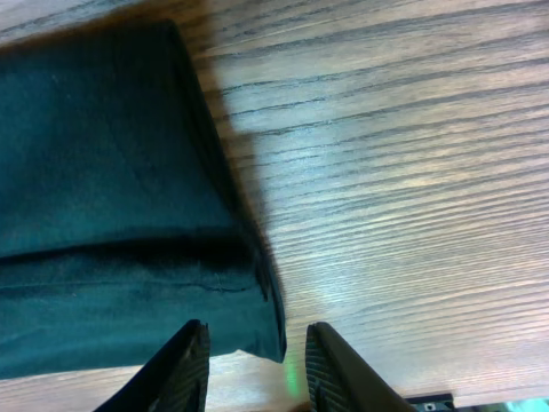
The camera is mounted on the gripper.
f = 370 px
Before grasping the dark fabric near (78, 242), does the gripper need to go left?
yes
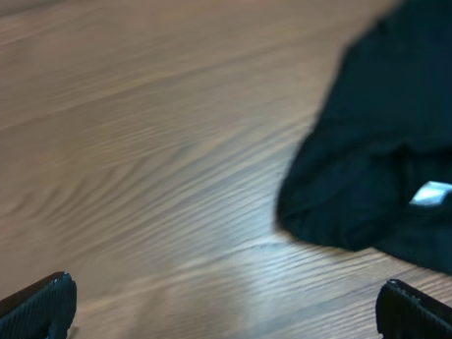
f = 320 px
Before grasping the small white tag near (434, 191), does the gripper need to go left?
no
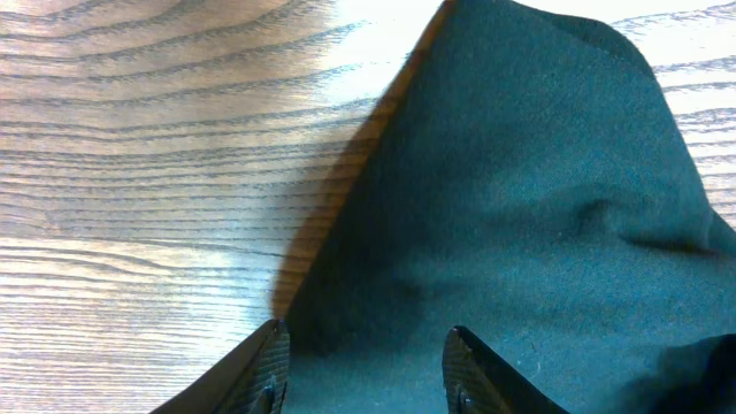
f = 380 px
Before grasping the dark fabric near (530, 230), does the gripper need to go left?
no
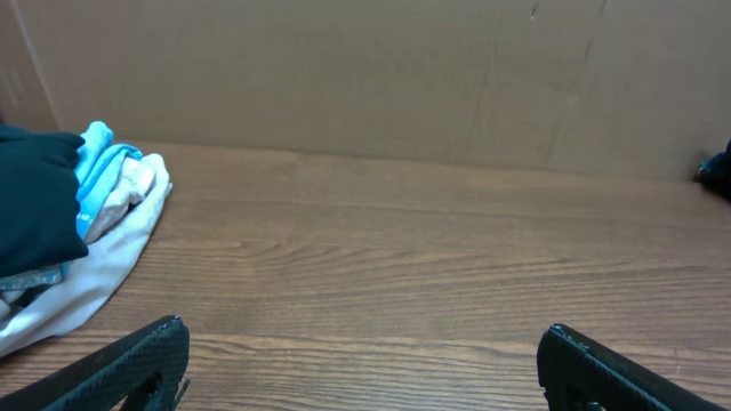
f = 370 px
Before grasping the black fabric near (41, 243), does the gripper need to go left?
yes
